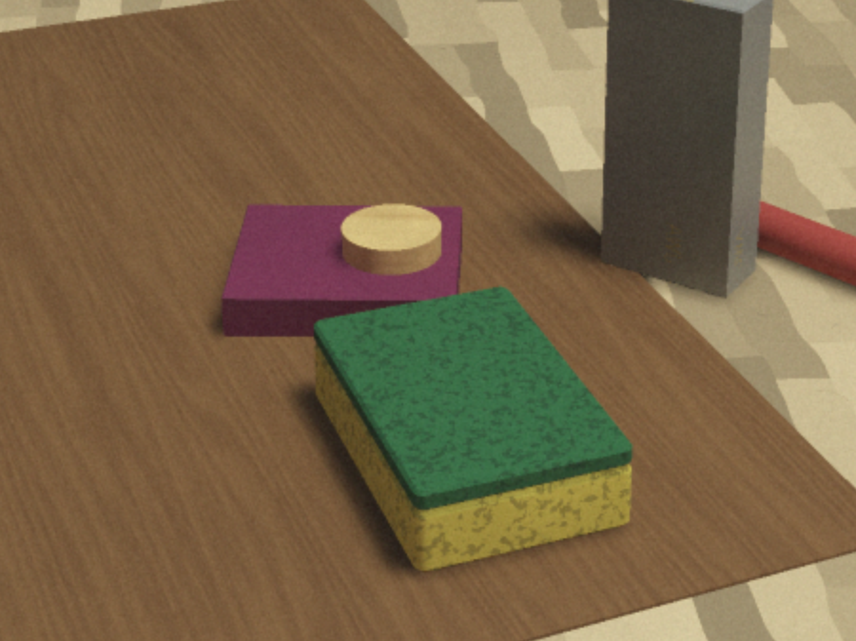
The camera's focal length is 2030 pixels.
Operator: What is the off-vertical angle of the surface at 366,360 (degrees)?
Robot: 90°
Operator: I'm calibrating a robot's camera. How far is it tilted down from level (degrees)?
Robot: 30°
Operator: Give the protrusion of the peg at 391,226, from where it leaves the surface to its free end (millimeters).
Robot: 9 mm
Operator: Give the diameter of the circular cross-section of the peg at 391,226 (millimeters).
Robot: 32 mm
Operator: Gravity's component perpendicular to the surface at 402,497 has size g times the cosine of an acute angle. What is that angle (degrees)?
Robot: 90°
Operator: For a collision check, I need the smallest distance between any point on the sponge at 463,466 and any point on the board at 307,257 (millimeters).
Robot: 16 mm
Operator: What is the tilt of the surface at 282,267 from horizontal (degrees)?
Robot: 0°
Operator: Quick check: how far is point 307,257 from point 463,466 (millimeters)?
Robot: 145 mm
